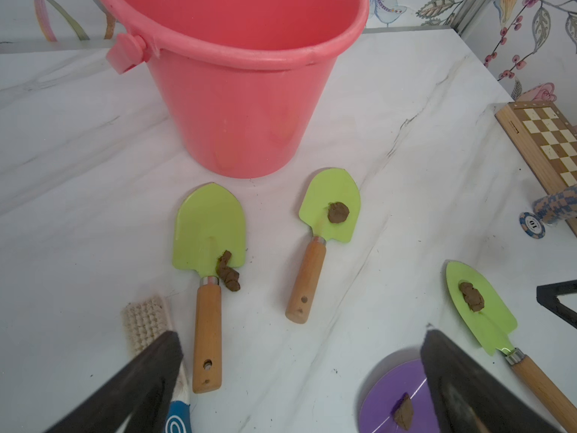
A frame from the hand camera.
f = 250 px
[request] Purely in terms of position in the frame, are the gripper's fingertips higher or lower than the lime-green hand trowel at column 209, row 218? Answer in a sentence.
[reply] The gripper's fingertips are lower in the frame.
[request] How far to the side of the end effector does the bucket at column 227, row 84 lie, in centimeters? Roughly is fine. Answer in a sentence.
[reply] The horizontal offset in the image from the tool tip to the bucket at column 227, row 84 is 5 cm to the left.
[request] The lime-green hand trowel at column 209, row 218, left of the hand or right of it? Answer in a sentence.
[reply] Horizontally, the lime-green hand trowel at column 209, row 218 is offset from the gripper to the left.
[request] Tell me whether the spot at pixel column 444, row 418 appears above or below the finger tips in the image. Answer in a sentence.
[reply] In the image, the spot at pixel column 444, row 418 is below the finger tips.
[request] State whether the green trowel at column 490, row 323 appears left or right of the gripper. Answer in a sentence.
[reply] The side of the gripper that the green trowel at column 490, row 323 is on is the right.
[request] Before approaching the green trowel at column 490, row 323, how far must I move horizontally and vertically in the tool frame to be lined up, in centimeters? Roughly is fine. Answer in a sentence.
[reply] The in-plane displacement from the gripper axis to the green trowel at column 490, row 323 amounts to 22 cm to the right and 16 cm down.
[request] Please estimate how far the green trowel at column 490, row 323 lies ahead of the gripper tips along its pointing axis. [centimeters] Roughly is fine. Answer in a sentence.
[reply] Ignoring sideways offset, the green trowel at column 490, row 323 is ahead of the fingertips along the approach axis by 14 cm.
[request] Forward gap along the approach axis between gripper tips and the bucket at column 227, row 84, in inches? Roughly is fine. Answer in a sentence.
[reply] For the fingertips to be even with the bucket at column 227, row 84, the arm must advance 5 in.
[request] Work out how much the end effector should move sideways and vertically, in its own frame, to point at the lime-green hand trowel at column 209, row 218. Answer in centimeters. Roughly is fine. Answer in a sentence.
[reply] The sideways and vertical offset from the gripper's axis to the lime-green hand trowel at column 209, row 218 is 10 cm to the left and 5 cm down.
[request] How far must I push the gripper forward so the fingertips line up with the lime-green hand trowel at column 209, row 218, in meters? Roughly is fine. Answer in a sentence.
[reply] Measured along the approach axis, the fingertips are short of the lime-green hand trowel at column 209, row 218 by 0.18 m.
